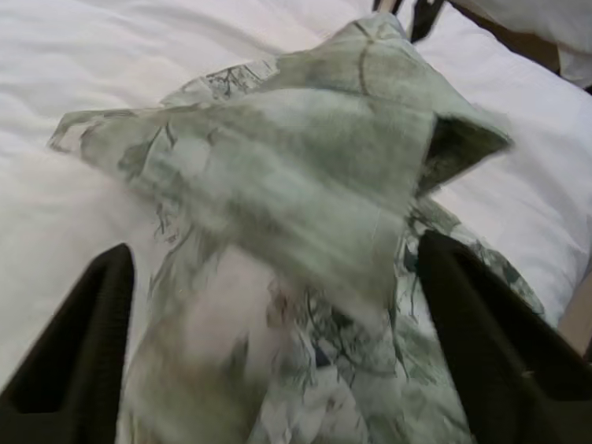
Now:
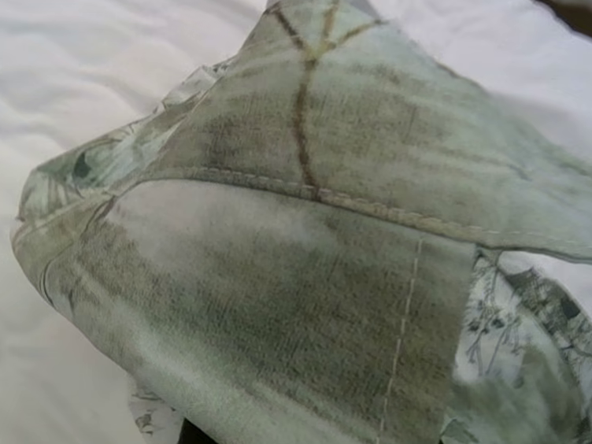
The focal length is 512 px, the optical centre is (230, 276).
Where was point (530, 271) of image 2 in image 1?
[477, 243]
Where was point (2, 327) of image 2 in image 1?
[32, 294]
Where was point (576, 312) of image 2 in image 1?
[516, 277]
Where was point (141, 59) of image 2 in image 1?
[145, 74]
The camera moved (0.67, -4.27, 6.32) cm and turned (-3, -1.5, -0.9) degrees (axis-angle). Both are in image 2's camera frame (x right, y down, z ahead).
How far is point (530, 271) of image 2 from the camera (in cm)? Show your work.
Same point in image 1: (477, 243)
Lens distortion: small
Corrected for the turn = (477, 243) rotated by (3, 1.5, 0.9) degrees = (496, 219)
Disparity in y = 219 − 271 = -52 px
Pixels from centre = 219 − 276 = -57 px
Depth = (focal length × move down − pixels from centre × move ahead) ÷ disparity = (512 × (-4.27) − (-57) × 6.32) ÷ (-52) = (-2186.24 − (-360.24)) ÷ (-52) = -1826 ÷ (-52) = 35.1 cm
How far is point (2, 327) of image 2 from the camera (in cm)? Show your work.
Same point in image 1: (32, 294)
Lens distortion: small
Corrected for the turn = (32, 294) rotated by (3, 1.5, 0.9) degrees = (47, 264)
Disparity in y = 264 − 327 = -63 px
Pixels from centre = 264 − 276 = -12 px
Depth = (focal length × move down − pixels from centre × move ahead) ÷ disparity = (512 × (-4.27) − (-12) × 6.32) ÷ (-63) = (-2186.24 − (-75.84)) ÷ (-63) = -2110.4 ÷ (-63) = 33.5 cm
